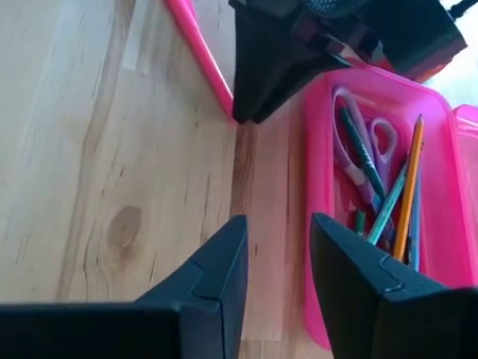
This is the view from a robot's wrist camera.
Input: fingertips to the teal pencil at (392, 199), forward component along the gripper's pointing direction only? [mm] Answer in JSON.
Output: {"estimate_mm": 154}
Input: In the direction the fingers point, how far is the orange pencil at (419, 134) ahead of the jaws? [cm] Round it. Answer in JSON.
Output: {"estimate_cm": 20}
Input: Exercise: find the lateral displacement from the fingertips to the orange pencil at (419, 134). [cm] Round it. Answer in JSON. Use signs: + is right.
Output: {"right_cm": 14}
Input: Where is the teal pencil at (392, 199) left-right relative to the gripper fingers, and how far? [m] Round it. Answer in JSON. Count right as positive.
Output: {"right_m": 0.11}
